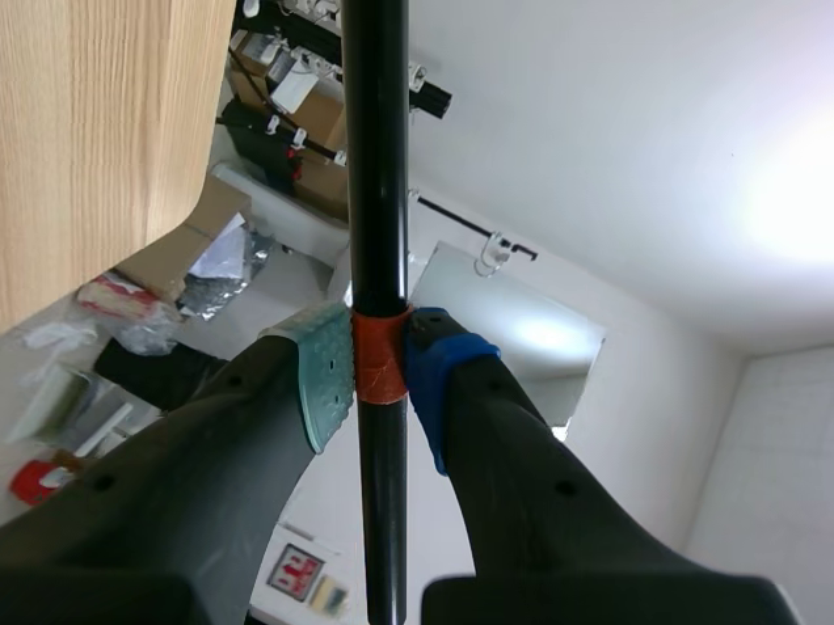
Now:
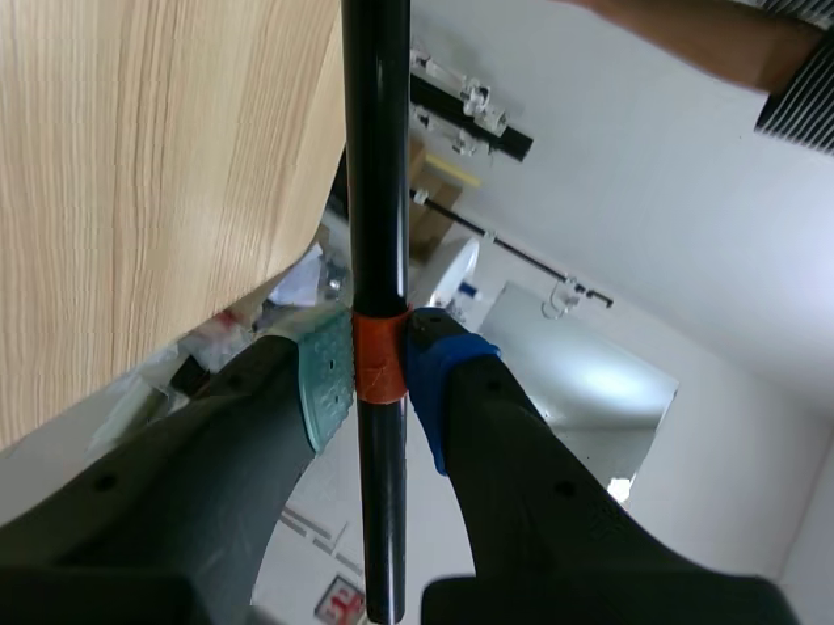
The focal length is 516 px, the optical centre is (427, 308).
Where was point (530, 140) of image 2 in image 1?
[449, 96]
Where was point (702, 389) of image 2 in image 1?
[628, 335]
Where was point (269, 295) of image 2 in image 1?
[190, 269]
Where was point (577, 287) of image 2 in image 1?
[502, 242]
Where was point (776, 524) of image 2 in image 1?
[697, 453]
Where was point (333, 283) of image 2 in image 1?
[260, 254]
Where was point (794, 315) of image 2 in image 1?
[706, 258]
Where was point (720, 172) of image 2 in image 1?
[633, 122]
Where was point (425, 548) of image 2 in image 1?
hidden
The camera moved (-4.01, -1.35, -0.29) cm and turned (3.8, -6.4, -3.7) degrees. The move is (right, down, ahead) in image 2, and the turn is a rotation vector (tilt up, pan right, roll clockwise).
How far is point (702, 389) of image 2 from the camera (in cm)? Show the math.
Match in image 1: (628, 335)
Lens distortion: small
Corrected for the turn = (628, 335) rotated by (-3.8, 6.4, 3.7) degrees = (696, 387)
Disparity in x = 696 - 702 = -6 px, too small to triangulate
Estimated depth ≈ 231.9 cm
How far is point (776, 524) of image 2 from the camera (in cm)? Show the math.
Match in image 1: (697, 453)
Lens distortion: small
Corrected for the turn = (697, 453) rotated by (-3.8, 6.4, 3.7) degrees = (771, 523)
Disparity in x = 771 - 776 = -5 px, too small to triangulate
Estimated depth ≈ 216.7 cm
